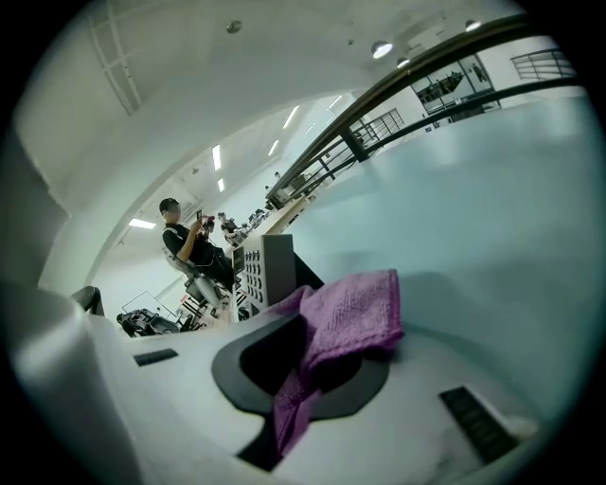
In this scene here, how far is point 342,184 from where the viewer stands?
565 millimetres

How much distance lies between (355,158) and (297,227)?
61.2 centimetres

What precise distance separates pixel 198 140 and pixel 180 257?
5.164ft

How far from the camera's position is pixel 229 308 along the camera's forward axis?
2.65 metres

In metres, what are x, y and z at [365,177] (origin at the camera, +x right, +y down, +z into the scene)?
(0.200, -0.204, 0.428)

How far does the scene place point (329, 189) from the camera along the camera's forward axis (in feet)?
2.05

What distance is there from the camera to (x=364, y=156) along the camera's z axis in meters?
0.70

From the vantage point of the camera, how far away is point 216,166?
11.565ft

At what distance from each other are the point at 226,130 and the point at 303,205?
183.2 cm

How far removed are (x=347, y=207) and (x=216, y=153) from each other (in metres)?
4.19

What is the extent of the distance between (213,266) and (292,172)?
121.2 centimetres

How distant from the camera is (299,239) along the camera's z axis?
400 millimetres

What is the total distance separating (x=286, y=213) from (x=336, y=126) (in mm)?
699

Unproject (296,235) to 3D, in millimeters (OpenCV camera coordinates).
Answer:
(-27, -12, 443)

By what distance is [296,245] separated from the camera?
0.38 m

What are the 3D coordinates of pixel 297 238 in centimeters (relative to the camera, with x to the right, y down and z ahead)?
(-2.3, -0.3, 41.4)

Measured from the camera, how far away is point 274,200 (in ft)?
6.45

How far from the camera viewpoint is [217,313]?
2.90 metres
